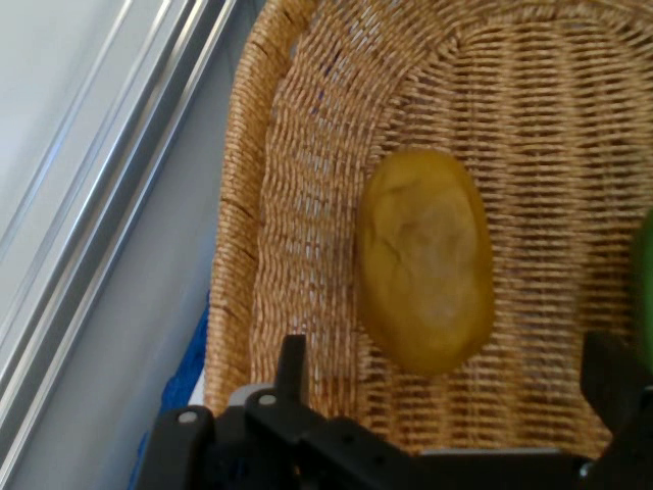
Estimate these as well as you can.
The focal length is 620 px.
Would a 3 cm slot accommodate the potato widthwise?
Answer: No
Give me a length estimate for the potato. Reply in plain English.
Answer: Taking its longest dimension, the potato measures about 9.1 cm.
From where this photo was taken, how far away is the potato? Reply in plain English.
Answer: The distance from the camera to the potato comes out to 23.6 cm.
